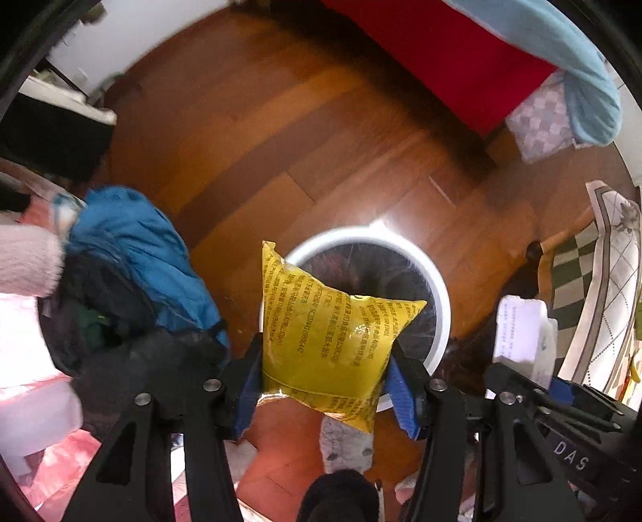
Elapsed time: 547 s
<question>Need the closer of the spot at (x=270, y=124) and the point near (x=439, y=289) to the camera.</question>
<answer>point near (x=439, y=289)</answer>
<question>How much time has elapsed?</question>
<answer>The elapsed time is 547 seconds.</answer>
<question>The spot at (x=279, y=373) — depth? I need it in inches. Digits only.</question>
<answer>3.8</answer>
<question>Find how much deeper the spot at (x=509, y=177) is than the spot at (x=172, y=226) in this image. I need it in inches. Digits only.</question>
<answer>6.4</answer>
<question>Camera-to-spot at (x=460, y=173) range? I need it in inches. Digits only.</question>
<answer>23.0</answer>
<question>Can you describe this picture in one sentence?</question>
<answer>A black gripper holds a yellow packet covered in printed text above a round, white-rimmed bin on a wooden floor, with clothes, bags and bedding around the room.</answer>
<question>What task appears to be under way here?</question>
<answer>The gripper seems to be dropping a yellow packet into a bin.</answer>
